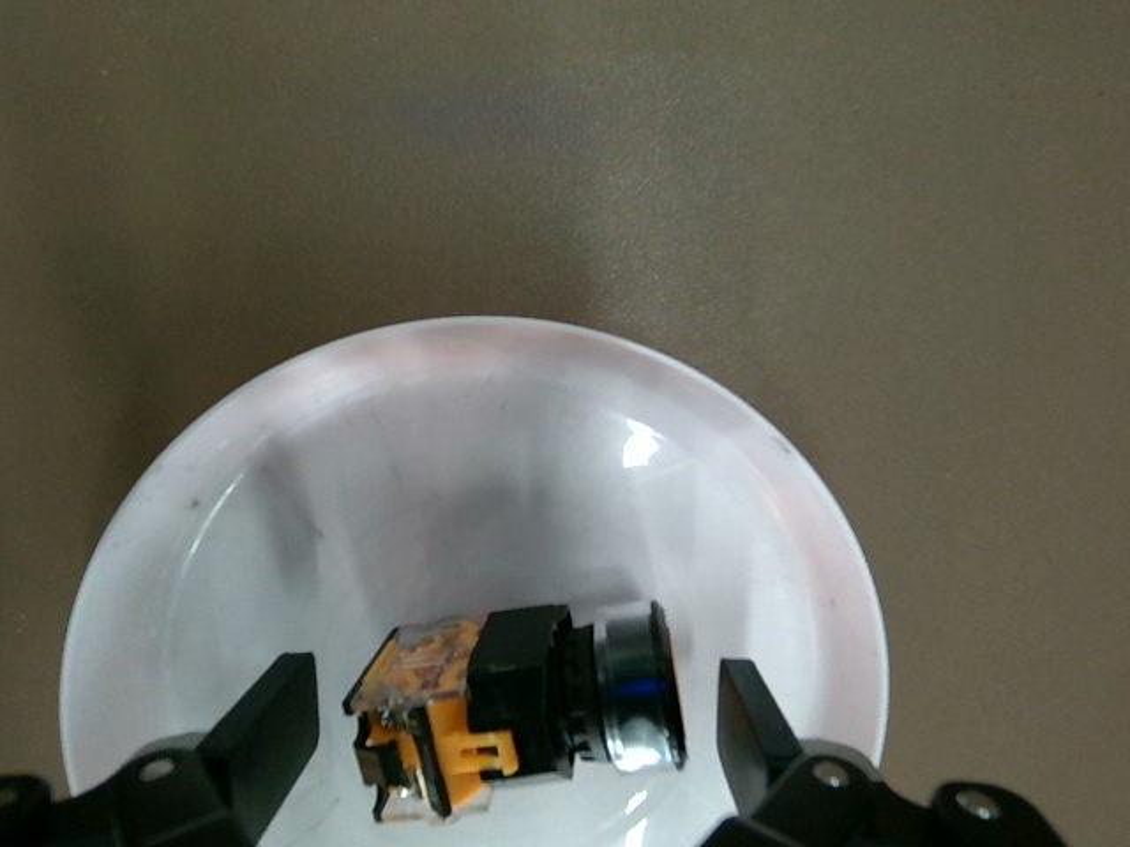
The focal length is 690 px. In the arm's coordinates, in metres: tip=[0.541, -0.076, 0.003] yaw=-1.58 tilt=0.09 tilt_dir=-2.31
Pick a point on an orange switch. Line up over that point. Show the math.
Orange switch: at (514, 715)
Spot straight below the gripper: (524, 674)
Offset right in the image ≈ -0.002 m
Offset up in the image ≈ 0.010 m, after correcting for the viewing angle (in raw pixels, the point is below the landing spot)
Image right, in the arm's axes = (cos(yaw), sin(yaw)) = (cos(-1.58), sin(-1.58)) = (-0.009, -1.000)
Image up, in the arm's axes = (-sin(yaw), cos(yaw)) = (1.000, -0.009)
Move = offset right · image right + offset up · image up = -0.002 · (-0.009, -1.000) + 0.010 · (1.000, -0.009) = (0.010, 0.002) m
New position = tip + move = (0.541, -0.076) + (0.010, 0.002) = (0.551, -0.074) m
Distance to move = √(0.010² + 0.002²) = 0.010 m
Lined up before moving (within 0.02 m)? 0.010 < 0.02, so yes
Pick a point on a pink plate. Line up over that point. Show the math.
Pink plate: at (479, 406)
Spot straight below the gripper: (524, 674)
Offset right in the image ≈ -0.009 m
Offset up in the image ≈ 0.065 m
Image right, in the arm's axes = (cos(yaw), sin(yaw)) = (cos(-1.58), sin(-1.58)) = (-0.009, -1.000)
Image up, in the arm's axes = (-sin(yaw), cos(yaw)) = (1.000, -0.009)
Move = offset right · image right + offset up · image up = -0.009 · (-0.009, -1.000) + 0.065 · (1.000, -0.009) = (0.065, 0.008) m
New position = tip + move = (0.541, -0.076) + (0.065, 0.008) = (0.606, -0.068) m
Distance to move = √(0.065² + 0.008²) = 0.065 m
Lined up before moving (within 0.02 m)? 0.065 ≥ 0.02, so no
